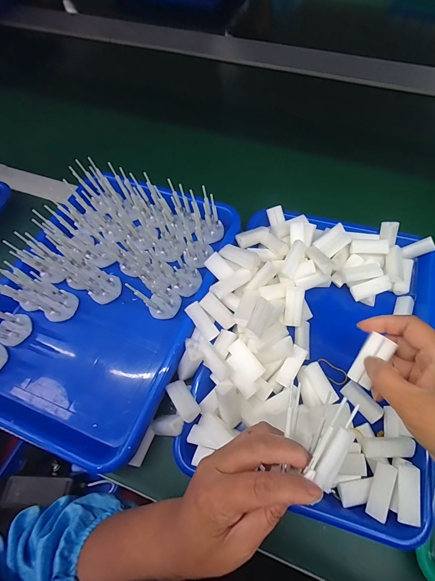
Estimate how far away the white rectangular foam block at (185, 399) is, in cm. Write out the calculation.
Edge pixels: (170, 382), (194, 420)
True size ≈ 4.6 cm
Apparent size = √((194 - 170)² + (420 - 382)²) = 45 px
Focal length ≈ 290 px
Distance = focal length × true size / apparent size = 290 × 4.6 / 45 = 29.6 cm
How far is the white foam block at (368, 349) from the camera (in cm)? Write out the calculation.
Edge pixels: (386, 337), (357, 383)
True size ≈ 4.6 cm
Apparent size = √((386 - 357)² + (383 - 337)²) = 54 px
Distance = focal length × true size / apparent size = 290 × 4.6 / 54 = 24.7 cm
